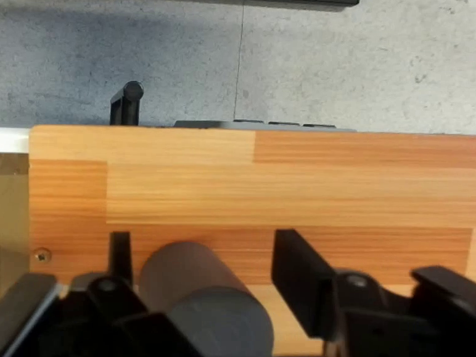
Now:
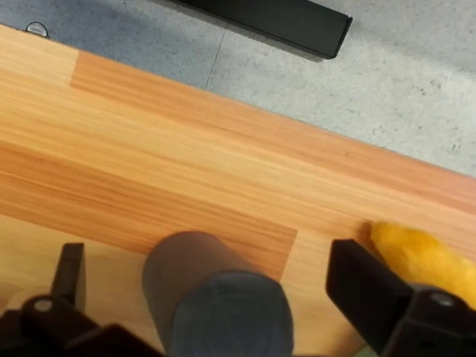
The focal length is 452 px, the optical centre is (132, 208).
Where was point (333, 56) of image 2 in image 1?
[356, 2]
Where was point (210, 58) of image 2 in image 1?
[235, 37]
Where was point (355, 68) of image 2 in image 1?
[379, 7]
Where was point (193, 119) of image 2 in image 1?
[364, 159]
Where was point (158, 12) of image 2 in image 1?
[175, 8]
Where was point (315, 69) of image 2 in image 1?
[340, 19]
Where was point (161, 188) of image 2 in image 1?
[347, 226]
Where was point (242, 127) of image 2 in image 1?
[407, 154]
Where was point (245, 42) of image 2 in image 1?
[265, 13]
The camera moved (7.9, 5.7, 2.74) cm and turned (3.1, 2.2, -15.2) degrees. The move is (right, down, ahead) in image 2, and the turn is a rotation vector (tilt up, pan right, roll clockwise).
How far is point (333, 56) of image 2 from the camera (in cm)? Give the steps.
Match in image 1: (356, 2)
Lens distortion: small
Corrected for the turn = (356, 2) rotated by (-3.1, -2.2, 15.2) degrees = (372, 95)
Shift in x = 372 - 333 = 39 px
Pixels from centre = 372 - 132 = 240 px
Depth = (focal length · move right - pixels from centre · move ahead) / shift = (452 · 7.9 - 240 · 2.74) / 39 = (3570.8 - 657.6) / 39 = 2913.2 / 39 = 74.7 cm
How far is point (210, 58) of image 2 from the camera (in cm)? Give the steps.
Match in image 1: (235, 37)
Lens distortion: small
Corrected for the turn = (235, 37) rotated by (-3.1, -2.2, 15.2) degrees = (252, 95)
Shift in x = 252 - 210 = 42 px
Pixels from centre = 252 - 132 = 120 px
Depth = (focal length · move right - pixels from centre · move ahead) / shift = (452 · 7.9 - 120 · 2.74) / 42 = (3570.8 - 328.8) / 42 = 3242 / 42 = 77.2 cm
